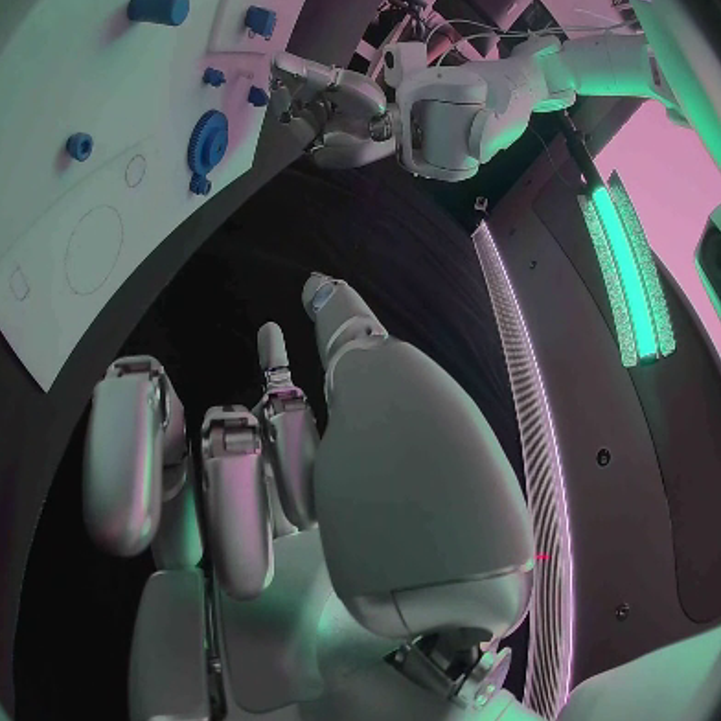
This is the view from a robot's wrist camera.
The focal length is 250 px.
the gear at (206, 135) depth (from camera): 189 mm
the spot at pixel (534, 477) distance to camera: 1112 mm
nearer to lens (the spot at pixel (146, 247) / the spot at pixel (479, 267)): the spot at pixel (146, 247)
